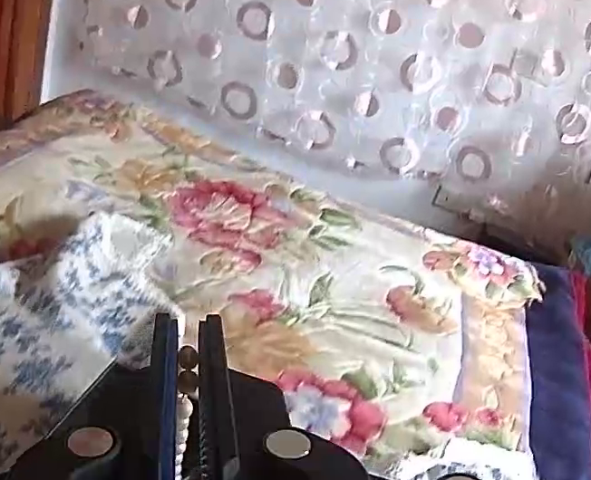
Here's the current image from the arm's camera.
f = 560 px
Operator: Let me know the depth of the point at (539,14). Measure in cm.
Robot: 173.6
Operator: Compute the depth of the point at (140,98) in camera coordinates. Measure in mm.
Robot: 2209
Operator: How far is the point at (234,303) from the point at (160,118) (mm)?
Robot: 728
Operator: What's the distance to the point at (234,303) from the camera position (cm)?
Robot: 95.8
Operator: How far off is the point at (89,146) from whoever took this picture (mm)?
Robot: 1245
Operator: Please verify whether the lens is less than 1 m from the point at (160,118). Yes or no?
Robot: no
